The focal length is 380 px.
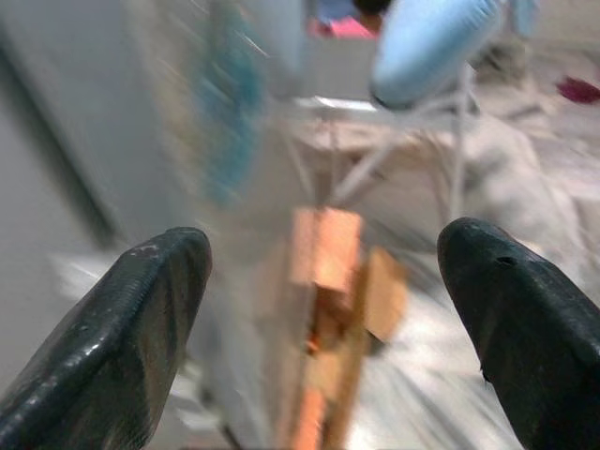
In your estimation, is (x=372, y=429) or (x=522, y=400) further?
(x=372, y=429)

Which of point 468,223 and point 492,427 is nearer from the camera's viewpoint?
point 468,223

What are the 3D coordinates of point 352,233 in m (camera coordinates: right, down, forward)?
(0.106, 0.020, 0.828)

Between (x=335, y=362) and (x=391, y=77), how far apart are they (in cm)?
59.2

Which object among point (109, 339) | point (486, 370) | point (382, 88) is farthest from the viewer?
point (382, 88)

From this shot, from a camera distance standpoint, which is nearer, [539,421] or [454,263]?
[539,421]

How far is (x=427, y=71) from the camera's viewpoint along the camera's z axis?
653mm

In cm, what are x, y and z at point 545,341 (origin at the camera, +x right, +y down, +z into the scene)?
(3.9, 1.9, 6.2)

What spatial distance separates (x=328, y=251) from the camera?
795 mm

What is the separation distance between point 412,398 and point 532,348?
0.821 m

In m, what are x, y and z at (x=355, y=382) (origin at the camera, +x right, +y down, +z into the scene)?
(0.106, 0.324, 0.783)

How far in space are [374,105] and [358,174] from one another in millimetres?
161

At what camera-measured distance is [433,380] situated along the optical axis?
2.665ft

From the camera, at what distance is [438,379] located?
81.4 centimetres

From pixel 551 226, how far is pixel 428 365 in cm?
61.5

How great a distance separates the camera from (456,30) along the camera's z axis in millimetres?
600

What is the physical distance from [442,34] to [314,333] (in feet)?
2.090

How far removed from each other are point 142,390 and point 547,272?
75 millimetres

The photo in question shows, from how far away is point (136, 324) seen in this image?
0.061m

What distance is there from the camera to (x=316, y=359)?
2.738 feet

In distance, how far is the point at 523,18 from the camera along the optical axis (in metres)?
0.586

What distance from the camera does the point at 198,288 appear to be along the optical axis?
92 mm

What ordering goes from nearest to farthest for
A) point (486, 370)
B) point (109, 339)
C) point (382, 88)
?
1. point (109, 339)
2. point (486, 370)
3. point (382, 88)
